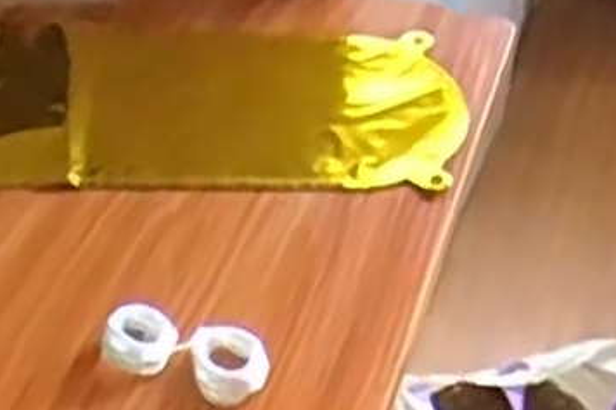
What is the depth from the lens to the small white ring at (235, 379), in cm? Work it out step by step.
Edge pixels: (229, 325), (229, 407)
Actual size parallel to the image plane ≈ 3.1 cm
Apparent size = 407 - 325 = 82 px
Focal length ≈ 1260 px
Distance = focal length × actual size / apparent size = 1260 × 3.1 / 82 = 47.6 cm
